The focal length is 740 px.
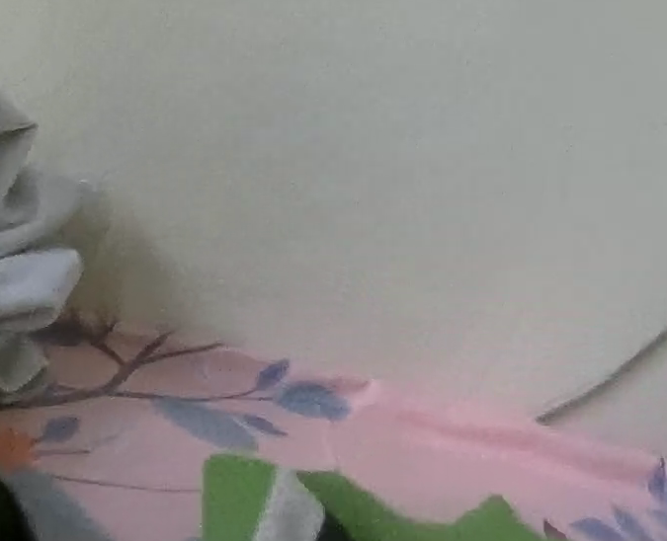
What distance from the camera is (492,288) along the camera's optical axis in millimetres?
396

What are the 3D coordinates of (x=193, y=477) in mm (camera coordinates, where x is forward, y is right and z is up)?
(277, -56, -80)

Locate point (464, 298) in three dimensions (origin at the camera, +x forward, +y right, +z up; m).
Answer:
(0.395, 0.071, -0.015)

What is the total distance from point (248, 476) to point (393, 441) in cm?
18.3

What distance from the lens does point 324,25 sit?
329 millimetres

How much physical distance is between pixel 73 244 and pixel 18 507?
16.9 cm

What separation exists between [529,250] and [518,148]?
0.058 meters

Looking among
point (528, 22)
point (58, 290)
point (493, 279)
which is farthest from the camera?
point (493, 279)

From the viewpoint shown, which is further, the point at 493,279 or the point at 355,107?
the point at 493,279

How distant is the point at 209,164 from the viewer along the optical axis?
1.123 feet

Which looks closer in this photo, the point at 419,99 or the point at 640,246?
the point at 419,99

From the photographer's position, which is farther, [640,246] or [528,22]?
[640,246]

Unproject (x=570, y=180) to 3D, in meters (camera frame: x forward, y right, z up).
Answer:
(0.381, 0.126, 0.052)

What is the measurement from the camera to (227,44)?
32.3cm

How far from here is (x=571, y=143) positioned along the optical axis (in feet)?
1.222

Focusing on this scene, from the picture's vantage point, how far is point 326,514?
21.2 cm

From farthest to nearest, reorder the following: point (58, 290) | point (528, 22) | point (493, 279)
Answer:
point (493, 279)
point (528, 22)
point (58, 290)

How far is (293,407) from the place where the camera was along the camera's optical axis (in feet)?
1.215

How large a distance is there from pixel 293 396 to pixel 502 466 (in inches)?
5.04

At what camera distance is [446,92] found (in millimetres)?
351

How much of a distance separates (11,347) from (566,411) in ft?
1.068

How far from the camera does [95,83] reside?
1.040ft

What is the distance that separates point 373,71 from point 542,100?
9.0cm
